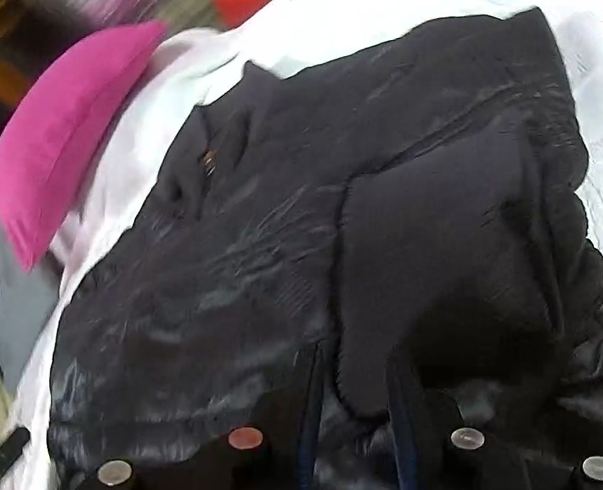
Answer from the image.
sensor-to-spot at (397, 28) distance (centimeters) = 31.0
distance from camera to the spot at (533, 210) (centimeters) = 12.3
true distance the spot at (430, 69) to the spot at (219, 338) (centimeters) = 17.2
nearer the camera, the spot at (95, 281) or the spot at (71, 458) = spot at (71, 458)
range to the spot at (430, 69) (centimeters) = 19.7
